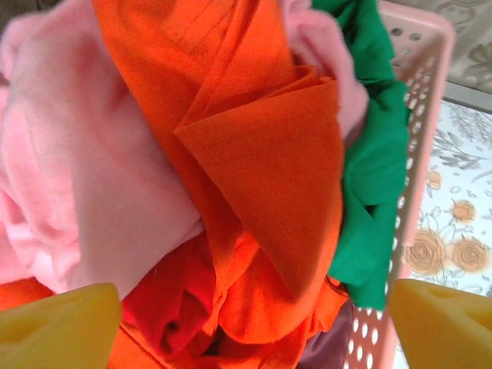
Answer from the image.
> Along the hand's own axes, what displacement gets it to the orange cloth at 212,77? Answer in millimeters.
Left: 17 mm, up: 58 mm, forward: 63 mm
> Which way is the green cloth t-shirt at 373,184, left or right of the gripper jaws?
Right
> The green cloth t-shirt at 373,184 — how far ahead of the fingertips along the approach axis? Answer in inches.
3 in
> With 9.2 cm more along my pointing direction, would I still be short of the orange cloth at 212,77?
No
